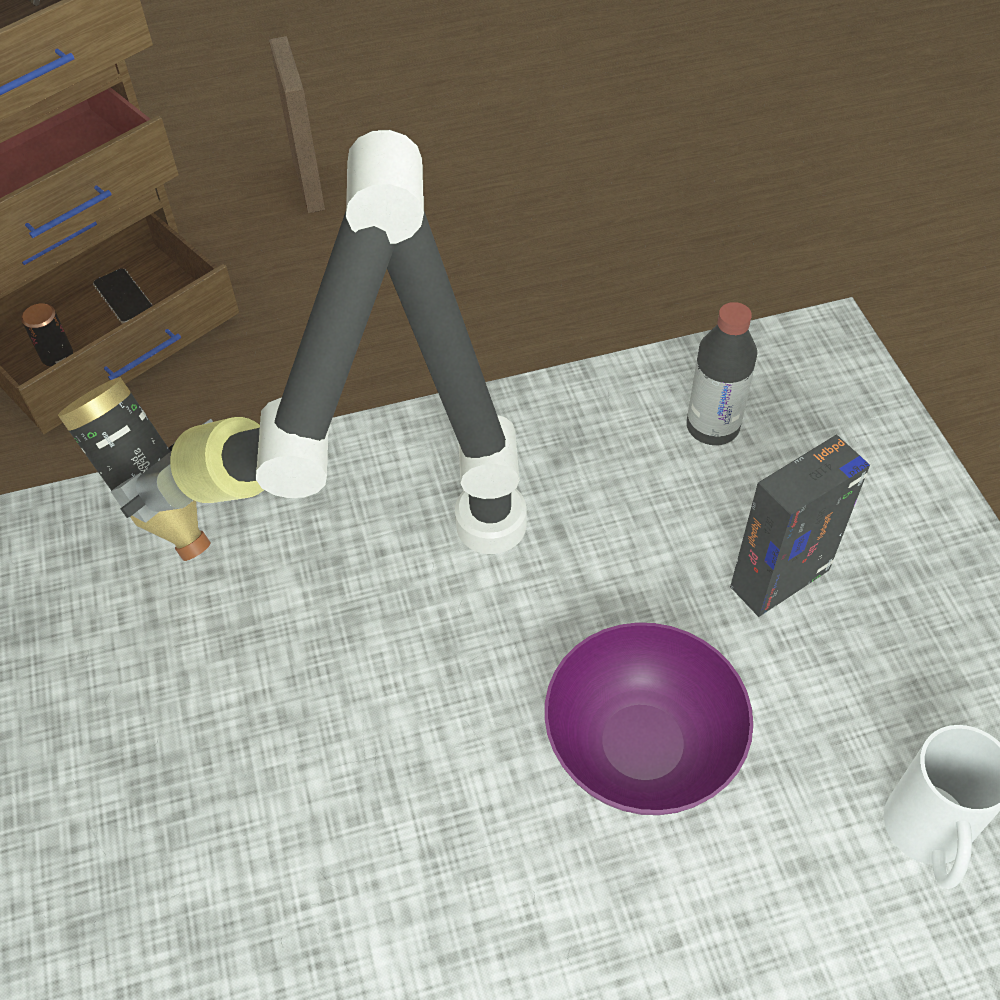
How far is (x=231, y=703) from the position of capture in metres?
1.058

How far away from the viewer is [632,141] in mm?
2828

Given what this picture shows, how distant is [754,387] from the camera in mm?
1263

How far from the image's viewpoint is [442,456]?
121.7 cm

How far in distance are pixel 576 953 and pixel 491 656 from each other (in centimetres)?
27.1

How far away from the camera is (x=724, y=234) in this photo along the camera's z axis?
263.3 centimetres

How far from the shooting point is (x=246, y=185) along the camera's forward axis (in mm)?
2761

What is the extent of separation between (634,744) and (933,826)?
24.8 cm

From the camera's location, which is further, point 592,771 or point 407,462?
point 407,462

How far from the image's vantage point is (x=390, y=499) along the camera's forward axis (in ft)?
3.892

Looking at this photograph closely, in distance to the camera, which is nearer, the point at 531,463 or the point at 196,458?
the point at 196,458

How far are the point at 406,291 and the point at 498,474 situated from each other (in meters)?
0.227

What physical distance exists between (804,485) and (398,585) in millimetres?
390

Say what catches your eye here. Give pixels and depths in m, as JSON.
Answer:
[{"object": "mug", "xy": [937, 819], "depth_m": 0.899}, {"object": "bottle", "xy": [129, 455], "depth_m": 1.028}]

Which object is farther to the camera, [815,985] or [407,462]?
[407,462]

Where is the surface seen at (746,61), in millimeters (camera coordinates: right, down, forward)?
(626, -1114, 3005)

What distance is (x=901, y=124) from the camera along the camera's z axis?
2846 millimetres

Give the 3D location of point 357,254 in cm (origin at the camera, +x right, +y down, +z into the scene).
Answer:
(-9.9, -17.0, 81.8)
